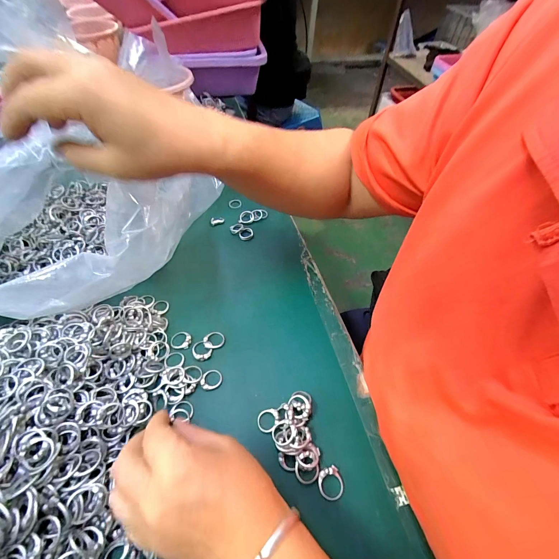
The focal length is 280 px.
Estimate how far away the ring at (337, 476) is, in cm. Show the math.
Edge pixels: (332, 464), (332, 501)
Physical size ≈ 3.2 cm
Size in pixels = 501 − 464 = 37 px
Depth = focal length × physical size ÷ size in pixels = 280 × 3.2 ÷ 37 = 24.2 cm
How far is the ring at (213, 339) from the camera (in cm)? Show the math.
Edge pixels: (202, 340), (225, 340)
Physical size ≈ 2.6 cm
Size in pixels = 225 − 202 = 23 px
Depth = focal length × physical size ÷ size in pixels = 280 × 2.6 ÷ 23 = 31.7 cm
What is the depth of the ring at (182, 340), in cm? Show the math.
Edge pixels: (170, 340), (192, 340)
Physical size ≈ 2.5 cm
Size in pixels = 192 − 170 = 22 px
Depth = focal length × physical size ÷ size in pixels = 280 × 2.5 ÷ 22 = 31.8 cm
